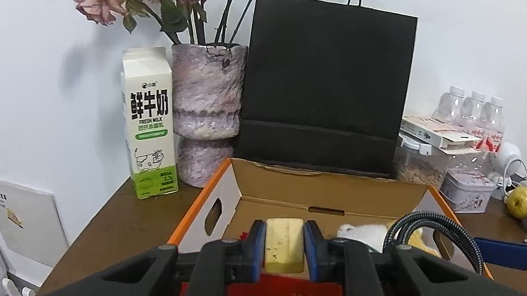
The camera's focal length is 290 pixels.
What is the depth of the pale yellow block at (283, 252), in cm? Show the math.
Actual span: about 2.7 cm
Opposite edges: (283, 274), (285, 218)
Span in pixels = sqrt((285 - 283)^2 + (274 - 218)^2) = 56 px
Depth = focal length * actual span / span in pixels = 290 * 2.7 / 56 = 14.0 cm
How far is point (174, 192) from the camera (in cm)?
46.4
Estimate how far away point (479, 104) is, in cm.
53.0
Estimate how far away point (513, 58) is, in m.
0.500
